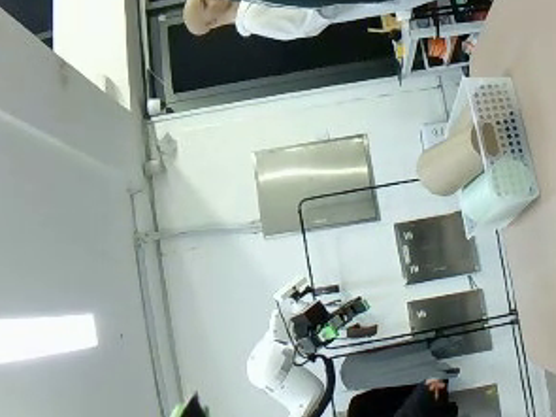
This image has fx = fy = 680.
[request] The basket at pixel (498,131) is how far from the camera in m? No need to be exact. Format: JSON
[reply] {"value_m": 0.9}
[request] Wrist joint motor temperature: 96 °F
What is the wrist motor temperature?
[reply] The wrist motor temperature is 96 °F.
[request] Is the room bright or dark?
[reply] The room is brightly lit.
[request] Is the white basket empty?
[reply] No, it has items in it.
[request] Is it the case that the spot at (398,166) is closer to the camera than the spot at (494,182)? Format: JSON
[reply] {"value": false}
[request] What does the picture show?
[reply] A sideways view of a room with a white robot arm, metal panels on a white wall, and a white basket holding cups on a table.
[request] Which one is more in the foreground, the spot at (291,153) or the spot at (517,270)? Format: JSON
[reply] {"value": "spot at (517,270)"}
